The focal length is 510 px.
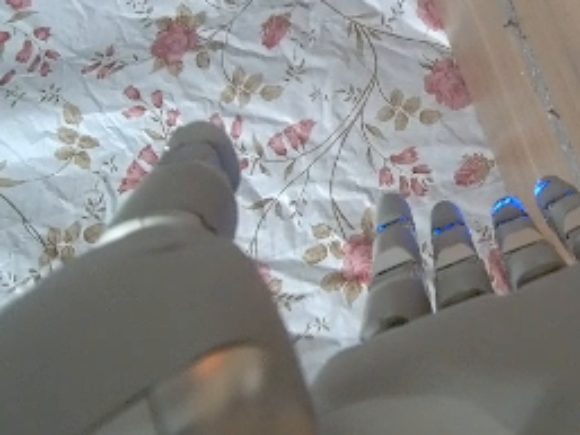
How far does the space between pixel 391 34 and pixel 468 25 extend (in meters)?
0.165

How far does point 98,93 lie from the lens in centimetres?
65.3

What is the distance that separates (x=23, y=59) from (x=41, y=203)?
0.164 m

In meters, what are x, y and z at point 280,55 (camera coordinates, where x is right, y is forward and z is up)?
(-0.005, 0.599, 0.172)

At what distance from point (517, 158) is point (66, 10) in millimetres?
557

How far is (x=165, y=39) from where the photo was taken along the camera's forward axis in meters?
0.649

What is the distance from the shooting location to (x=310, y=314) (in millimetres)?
541

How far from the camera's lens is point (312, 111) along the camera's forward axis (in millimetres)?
577

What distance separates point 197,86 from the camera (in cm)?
62.0

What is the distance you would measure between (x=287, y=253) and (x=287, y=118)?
0.453 feet

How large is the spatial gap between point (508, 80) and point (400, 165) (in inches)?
8.09

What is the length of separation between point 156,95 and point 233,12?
0.408 ft

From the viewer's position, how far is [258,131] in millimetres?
594

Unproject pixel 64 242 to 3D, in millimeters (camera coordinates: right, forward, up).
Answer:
(-223, 639, -21)

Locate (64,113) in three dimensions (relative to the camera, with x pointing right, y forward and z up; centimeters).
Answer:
(-23.5, 66.2, 11.0)

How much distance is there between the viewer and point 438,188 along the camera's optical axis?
1.742 ft

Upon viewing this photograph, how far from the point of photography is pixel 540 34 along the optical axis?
0.248 metres

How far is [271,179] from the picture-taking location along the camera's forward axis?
0.582 meters
